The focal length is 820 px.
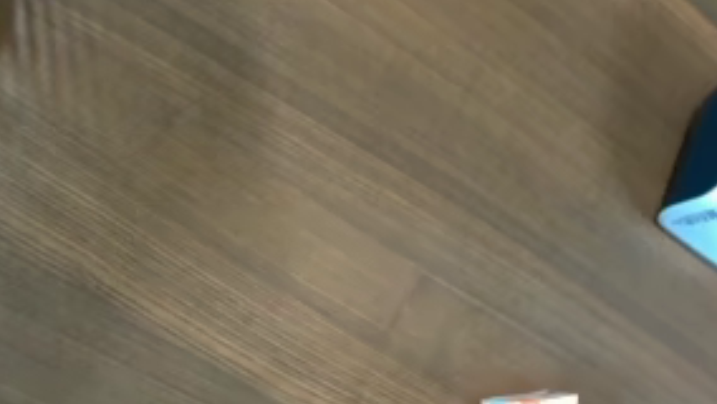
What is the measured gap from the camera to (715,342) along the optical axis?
55.9cm

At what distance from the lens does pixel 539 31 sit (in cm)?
52.6

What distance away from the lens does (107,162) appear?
0.397 m

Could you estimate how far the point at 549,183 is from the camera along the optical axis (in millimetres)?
515

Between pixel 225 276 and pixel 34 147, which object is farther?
pixel 225 276

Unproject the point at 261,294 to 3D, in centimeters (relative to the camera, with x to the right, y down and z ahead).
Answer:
(-5.1, 4.7, 42.4)

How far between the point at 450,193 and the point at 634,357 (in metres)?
0.163

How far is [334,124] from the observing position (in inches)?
17.90

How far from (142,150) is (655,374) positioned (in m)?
0.348

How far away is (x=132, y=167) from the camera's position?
0.402 meters

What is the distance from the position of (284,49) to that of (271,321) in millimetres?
147

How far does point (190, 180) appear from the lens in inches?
16.33

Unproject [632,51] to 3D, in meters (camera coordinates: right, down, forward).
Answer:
(0.182, -0.101, 0.558)

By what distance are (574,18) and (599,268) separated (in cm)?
16.2

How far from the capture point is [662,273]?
21.51 inches

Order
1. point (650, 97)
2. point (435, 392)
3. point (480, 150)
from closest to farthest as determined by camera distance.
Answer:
point (435, 392) → point (480, 150) → point (650, 97)

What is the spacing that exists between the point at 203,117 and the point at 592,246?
25.8 cm

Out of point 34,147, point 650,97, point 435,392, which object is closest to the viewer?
point 34,147

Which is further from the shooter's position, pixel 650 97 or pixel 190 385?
pixel 650 97

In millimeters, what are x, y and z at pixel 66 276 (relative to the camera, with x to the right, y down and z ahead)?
(-139, 35, 383)

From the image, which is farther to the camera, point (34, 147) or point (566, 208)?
point (566, 208)

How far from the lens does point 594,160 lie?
1.748 feet

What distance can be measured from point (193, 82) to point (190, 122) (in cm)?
2.2
